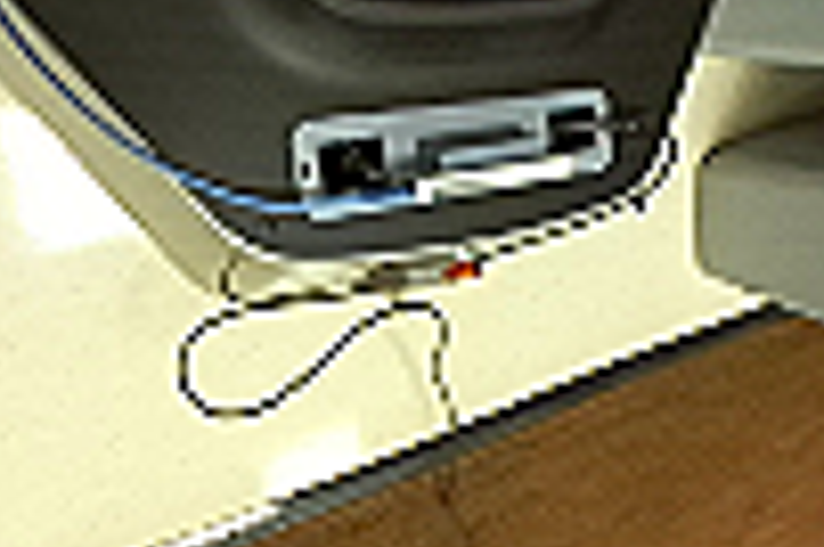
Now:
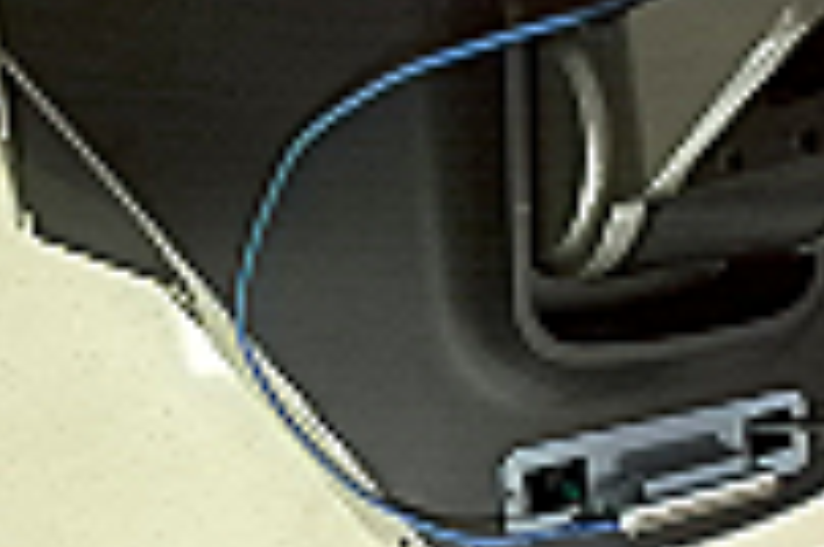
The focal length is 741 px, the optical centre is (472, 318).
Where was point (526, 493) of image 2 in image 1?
[321, 169]
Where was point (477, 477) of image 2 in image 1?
[265, 145]
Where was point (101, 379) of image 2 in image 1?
out of view
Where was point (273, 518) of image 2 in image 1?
[94, 297]
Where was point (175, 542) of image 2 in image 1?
out of view
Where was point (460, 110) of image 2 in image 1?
out of view
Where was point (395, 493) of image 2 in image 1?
[172, 154]
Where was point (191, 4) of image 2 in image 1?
out of view
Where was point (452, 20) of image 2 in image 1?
out of view
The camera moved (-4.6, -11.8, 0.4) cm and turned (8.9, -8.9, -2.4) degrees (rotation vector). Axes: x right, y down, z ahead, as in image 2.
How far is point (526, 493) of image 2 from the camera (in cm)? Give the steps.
Match in image 1: (321, 169)
Lens distortion: small
Corrected for the turn = (321, 169) rotated by (-8.9, 8.9, 2.4) degrees = (444, 284)
Shift in y = 284 - 493 = -209 px
Pixels from centre = 284 - 318 = -34 px
Depth = (focal length * move down - pixels from centre * move ahead) / shift = (741 * (-11.8) - (-34) * 0.4) / (-209) = (-8743.8 - (-13.6)) / (-209) = -8730.2 / (-209) = 41.8 cm
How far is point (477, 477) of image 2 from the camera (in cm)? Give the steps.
Match in image 1: (265, 145)
Lens distortion: small
Corrected for the turn = (265, 145) rotated by (-8.9, 8.9, 2.4) degrees = (393, 261)
Shift in y = 261 - 477 = -216 px
Pixels from centre = 261 - 318 = -57 px
Depth = (focal length * move down - pixels from centre * move ahead) / shift = (741 * (-11.8) - (-57) * 0.4) / (-216) = (-8743.8 - (-22.8)) / (-216) = -8721 / (-216) = 40.4 cm
